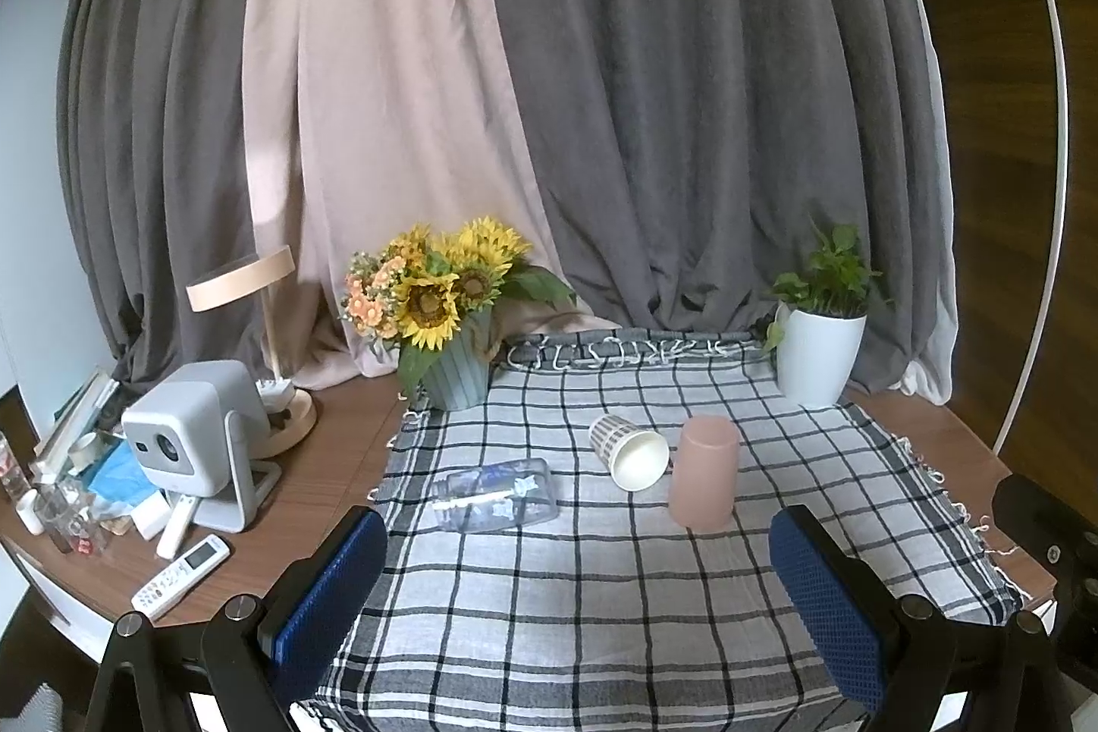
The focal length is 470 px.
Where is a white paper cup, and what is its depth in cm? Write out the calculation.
Position in the image: (631, 452)
Edges: (605, 464), (655, 431)
Size in the image = √((655 - 605)² + (464 - 431)²) = 60 px
Real size ≈ 6.7 cm
Depth = focal length · real size / size in the image = 470 · 6.7 / 60 = 52.5 cm
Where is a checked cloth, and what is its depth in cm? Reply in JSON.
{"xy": [606, 633], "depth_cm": 35.6}
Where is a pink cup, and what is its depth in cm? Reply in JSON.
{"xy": [707, 459], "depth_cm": 42.6}
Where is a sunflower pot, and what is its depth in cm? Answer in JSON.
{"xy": [459, 377], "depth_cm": 66.5}
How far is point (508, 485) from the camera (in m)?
0.446
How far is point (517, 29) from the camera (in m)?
0.571
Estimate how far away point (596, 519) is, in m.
0.484
